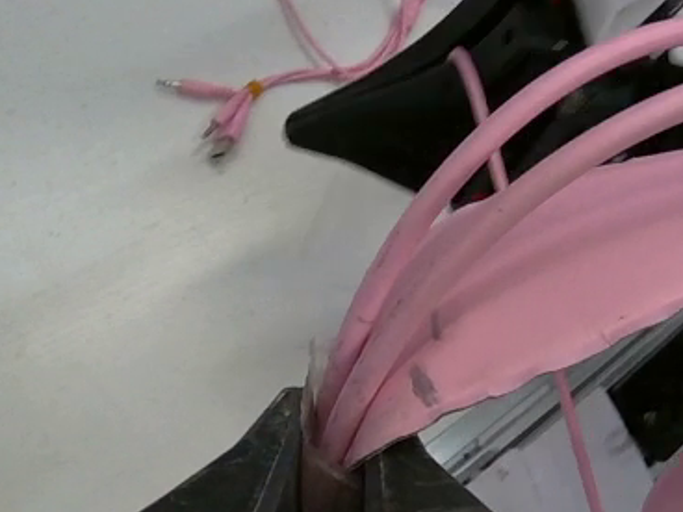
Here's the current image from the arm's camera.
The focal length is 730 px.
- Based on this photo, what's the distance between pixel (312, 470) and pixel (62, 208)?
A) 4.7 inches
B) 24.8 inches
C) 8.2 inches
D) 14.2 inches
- D
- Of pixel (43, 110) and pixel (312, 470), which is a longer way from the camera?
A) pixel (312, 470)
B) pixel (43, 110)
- B
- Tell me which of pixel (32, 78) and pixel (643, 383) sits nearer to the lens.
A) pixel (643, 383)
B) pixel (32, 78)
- B
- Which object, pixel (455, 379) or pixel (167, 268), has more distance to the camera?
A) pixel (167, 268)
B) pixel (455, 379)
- A
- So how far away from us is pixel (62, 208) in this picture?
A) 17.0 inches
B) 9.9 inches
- A
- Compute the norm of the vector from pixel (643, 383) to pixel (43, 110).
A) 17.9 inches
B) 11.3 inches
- A
